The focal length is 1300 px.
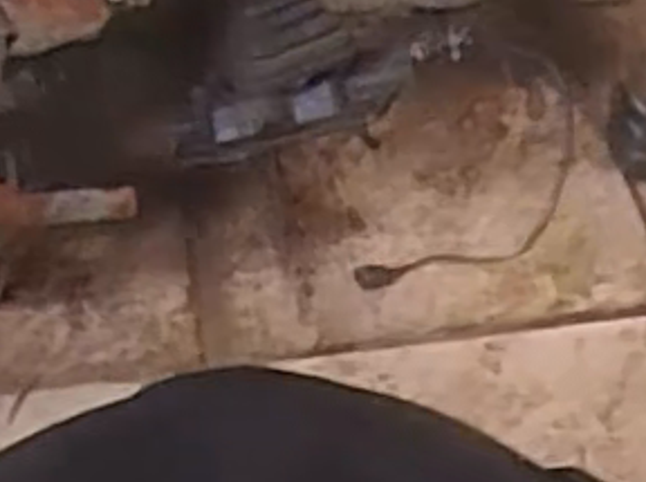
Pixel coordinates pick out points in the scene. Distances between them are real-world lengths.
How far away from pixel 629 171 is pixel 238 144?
37.4 centimetres

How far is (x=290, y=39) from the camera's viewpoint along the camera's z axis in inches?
41.48

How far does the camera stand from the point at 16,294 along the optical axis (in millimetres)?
1080

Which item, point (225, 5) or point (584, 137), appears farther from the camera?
point (584, 137)

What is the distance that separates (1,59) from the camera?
100.5 centimetres

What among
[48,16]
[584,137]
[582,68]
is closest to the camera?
[48,16]

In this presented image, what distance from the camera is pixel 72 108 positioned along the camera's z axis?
1138mm

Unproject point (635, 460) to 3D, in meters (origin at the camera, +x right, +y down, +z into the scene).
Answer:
(0.237, 0.166, 0.992)

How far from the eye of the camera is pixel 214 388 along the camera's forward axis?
0.53 meters

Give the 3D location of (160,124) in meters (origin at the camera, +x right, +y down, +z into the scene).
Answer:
(-0.140, -0.101, 1.126)

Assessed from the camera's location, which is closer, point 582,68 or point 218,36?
point 218,36

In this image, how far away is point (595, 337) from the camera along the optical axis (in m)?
1.06

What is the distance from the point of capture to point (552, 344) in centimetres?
105.8

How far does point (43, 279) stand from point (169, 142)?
0.517 ft

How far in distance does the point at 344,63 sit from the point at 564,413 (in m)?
0.33

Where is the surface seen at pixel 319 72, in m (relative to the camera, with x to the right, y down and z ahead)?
(-0.003, -0.138, 1.065)

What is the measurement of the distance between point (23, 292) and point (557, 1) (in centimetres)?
64.6

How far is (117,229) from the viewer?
1116 mm

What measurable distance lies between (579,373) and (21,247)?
47.2 centimetres

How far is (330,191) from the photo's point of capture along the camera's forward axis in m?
1.17

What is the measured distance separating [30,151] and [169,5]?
0.19m

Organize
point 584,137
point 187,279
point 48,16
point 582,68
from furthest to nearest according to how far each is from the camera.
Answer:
point 582,68, point 584,137, point 187,279, point 48,16

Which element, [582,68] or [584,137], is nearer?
[584,137]
